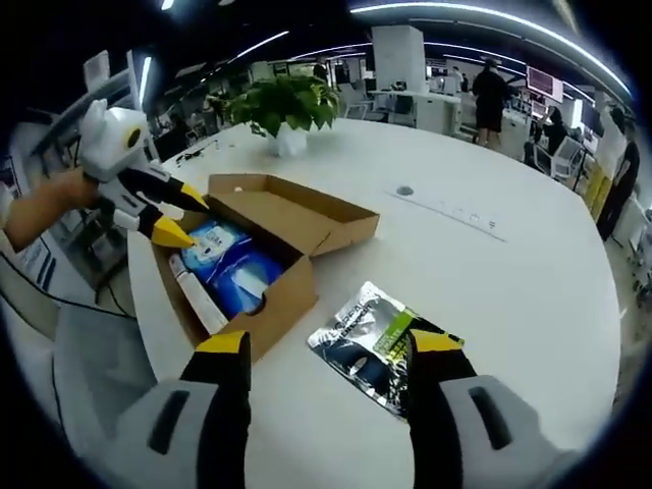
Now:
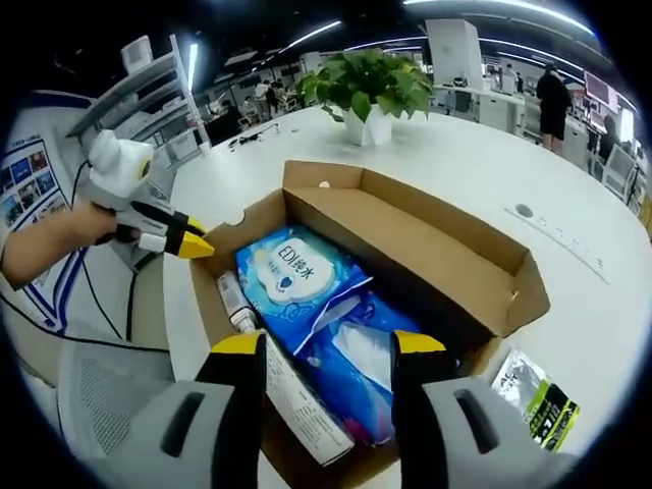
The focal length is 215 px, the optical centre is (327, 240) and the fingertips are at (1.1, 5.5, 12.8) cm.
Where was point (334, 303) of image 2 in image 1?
[232, 256]
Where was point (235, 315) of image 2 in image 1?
[179, 276]
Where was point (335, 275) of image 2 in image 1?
[235, 242]
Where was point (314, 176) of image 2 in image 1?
[230, 184]
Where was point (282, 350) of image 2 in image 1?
[200, 281]
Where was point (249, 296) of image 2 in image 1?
[186, 264]
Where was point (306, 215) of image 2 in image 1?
[223, 211]
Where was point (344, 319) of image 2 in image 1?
[238, 264]
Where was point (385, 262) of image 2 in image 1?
[263, 232]
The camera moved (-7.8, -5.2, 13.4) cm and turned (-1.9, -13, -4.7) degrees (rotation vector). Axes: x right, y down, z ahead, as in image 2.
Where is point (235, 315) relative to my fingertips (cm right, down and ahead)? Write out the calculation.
Match in image 1: (179, 276)
Lens distortion: significant, but it mostly cancels in the depth
Corrected for the turn = (179, 276) rotated by (1.9, 13, 4.7) degrees = (241, 256)
Parallax in y = 256 - 315 = -59 px
Pixels from centre = 256 - 240 = 16 px
Depth = (focal length * move down - pixels from centre * move ahead) / parallax = (215 * (-5.2) - 16 * 13.4) / (-59) = (-1118 - 214.4) / (-59) = -1332.4 / (-59) = 22.6 cm
Right of the camera ~ -10.7 cm
Down from the camera ~ 8.8 cm
Offset = (right, down, depth) - fingertips = (-10.7, 8.8, 22.6) - (1.1, 5.5, 12.8) = (-11.8, 3.3, 9.8) cm
Would the fingertips close on that exact spot? no
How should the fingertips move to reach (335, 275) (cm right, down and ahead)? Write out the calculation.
Match in image 1: (235, 242)
Lens distortion: too large to triangulate
Depth ~ 20.7 cm
Right of the camera = (x - centre x) * depth / focal length = (335 - 327) * 20.7 / 215 = 0.8 cm
Down from the camera = (y - centre y) * depth / focal length = (275 - 240) * 20.7 / 215 = 3.4 cm
Offset = (right, down, depth) - fingertips = (0.8, 3.4, 20.7) - (1.1, 5.5, 12.8) = (-0.3, -2.1, 7.9) cm
Would the fingertips close on that exact spot? no
